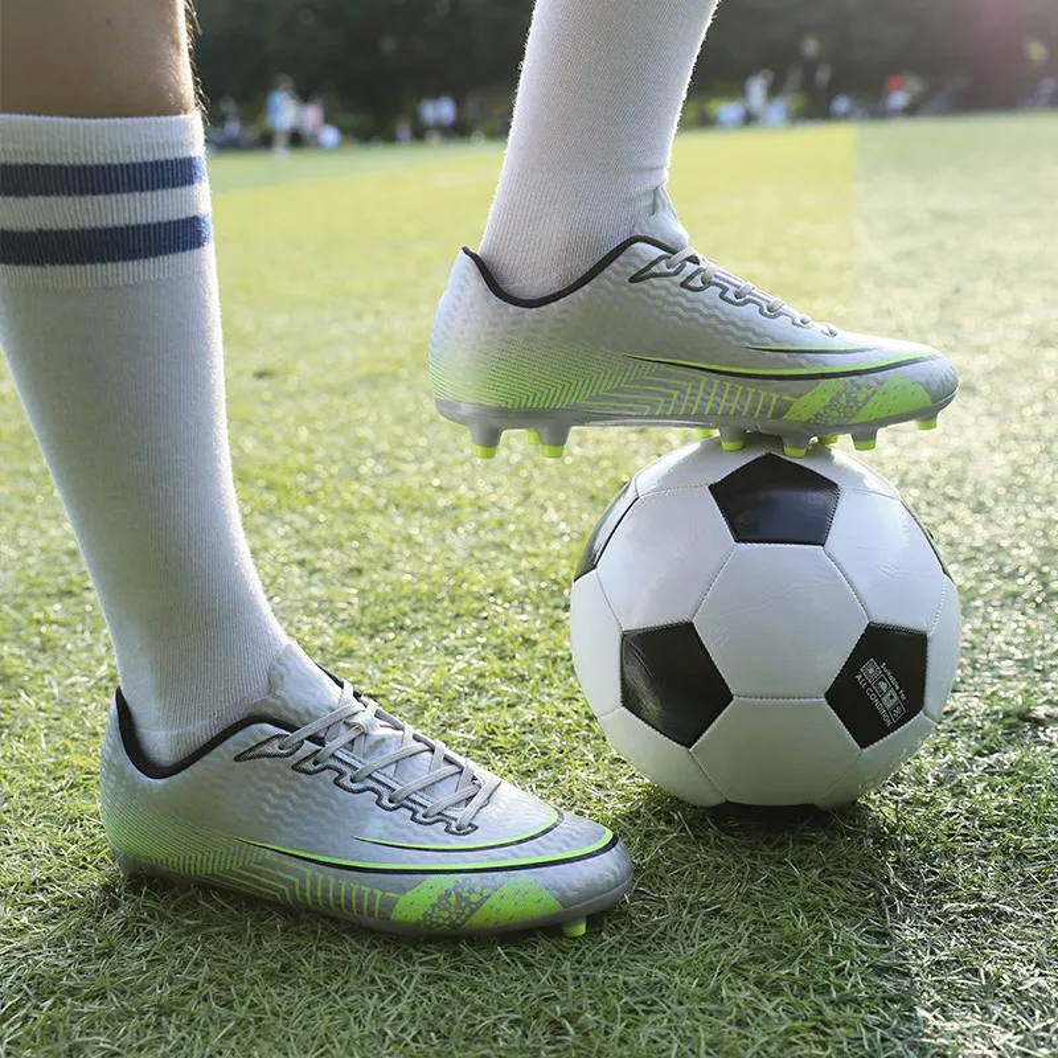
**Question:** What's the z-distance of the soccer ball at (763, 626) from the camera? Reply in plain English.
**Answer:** The depth is 1078 mm.

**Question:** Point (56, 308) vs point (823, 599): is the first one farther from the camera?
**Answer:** No

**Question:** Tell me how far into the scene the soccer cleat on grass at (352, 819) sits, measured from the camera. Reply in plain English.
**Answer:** Looks like 1014 mm.

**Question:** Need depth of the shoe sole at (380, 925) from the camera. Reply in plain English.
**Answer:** 1002 mm.

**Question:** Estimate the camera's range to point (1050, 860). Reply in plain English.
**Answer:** Estimated at 1058 mm.

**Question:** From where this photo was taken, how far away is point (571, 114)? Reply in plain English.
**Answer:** The depth is 1094 mm.

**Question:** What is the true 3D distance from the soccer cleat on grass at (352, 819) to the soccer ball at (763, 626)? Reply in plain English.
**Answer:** Roughly 249 mm in a straight line.

